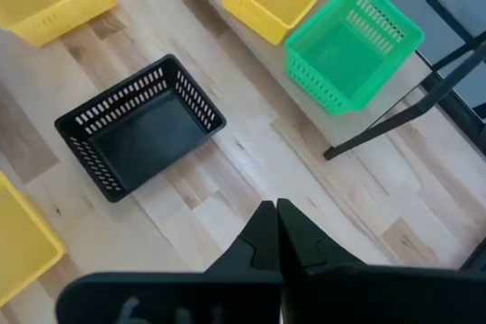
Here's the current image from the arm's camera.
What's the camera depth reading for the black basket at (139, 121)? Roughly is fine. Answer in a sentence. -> The camera is 38 centimeters from the black basket at (139, 121).
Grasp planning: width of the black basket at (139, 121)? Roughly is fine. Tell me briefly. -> About 16 centimeters, judging by the image.
